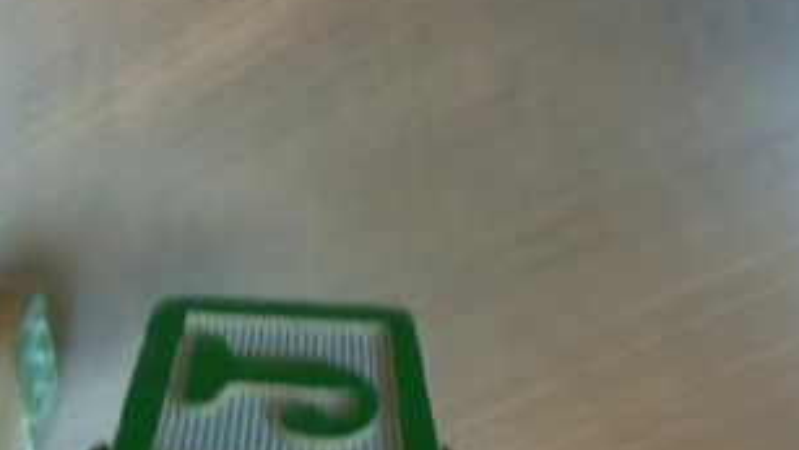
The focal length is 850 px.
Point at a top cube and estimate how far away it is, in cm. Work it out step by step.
Pixel: (277, 430)
Endpoints: (125, 408), (434, 423)
Span in pixels = √((434 - 125)² + (423 - 408)²) = 309 px
True span ≈ 2.9 cm
Depth = focal length × true span / span in pixels = 850 × 2.9 / 309 = 8.0 cm
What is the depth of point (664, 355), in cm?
23.7
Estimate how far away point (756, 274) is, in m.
0.23
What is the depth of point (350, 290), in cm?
23.0
